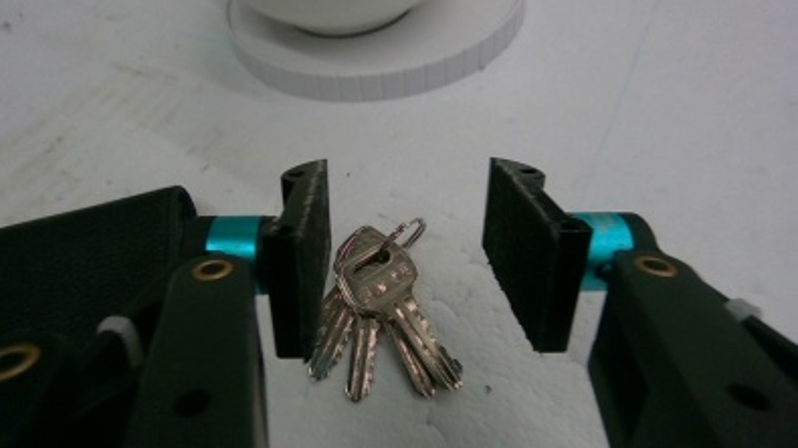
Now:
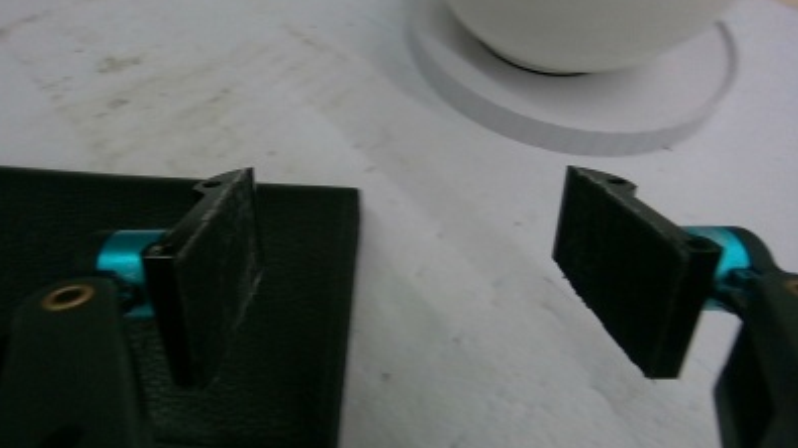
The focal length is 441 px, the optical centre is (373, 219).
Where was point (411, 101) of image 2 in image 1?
[239, 97]
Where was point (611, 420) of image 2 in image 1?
[453, 323]
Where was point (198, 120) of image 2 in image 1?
[35, 172]
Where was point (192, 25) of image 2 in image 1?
[23, 89]
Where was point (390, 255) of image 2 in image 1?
hidden
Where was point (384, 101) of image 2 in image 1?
[214, 104]
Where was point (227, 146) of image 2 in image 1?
[65, 188]
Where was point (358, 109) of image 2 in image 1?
[190, 119]
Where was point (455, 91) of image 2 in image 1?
[275, 75]
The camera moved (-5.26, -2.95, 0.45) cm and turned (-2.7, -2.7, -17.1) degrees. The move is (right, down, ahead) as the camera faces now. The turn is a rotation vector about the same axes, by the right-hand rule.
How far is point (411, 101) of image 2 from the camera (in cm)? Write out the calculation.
In image 1: (239, 97)
Lens distortion: small
Corrected for the turn = (239, 97) rotated by (2.7, 2.7, 17.1) degrees = (304, 45)
Shift in x = 304 - 411 = -107 px
Pixels from centre = 304 - 373 = -69 px
Depth = (focal length * move right - pixels from centre * move ahead) / shift = (441 * (-5.26) - (-69) * 0.45) / (-107) = (-2319.66 - (-31.05)) / (-107) = -2288.61 / (-107) = 21.4 cm
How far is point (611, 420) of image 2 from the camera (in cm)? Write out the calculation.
In image 1: (453, 323)
Lens distortion: small
Corrected for the turn = (453, 323) rotated by (2.7, 2.7, 17.1) degrees = (442, 324)
Shift in x = 442 - 611 = -169 px
Pixels from centre = 442 - 373 = 69 px
Depth = (focal length * move right - pixels from centre * move ahead) / shift = (441 * (-5.26) - 69 * 0.45) / (-169) = (-2319.66 - 31.05) / (-169) = -2350.71 / (-169) = 13.9 cm
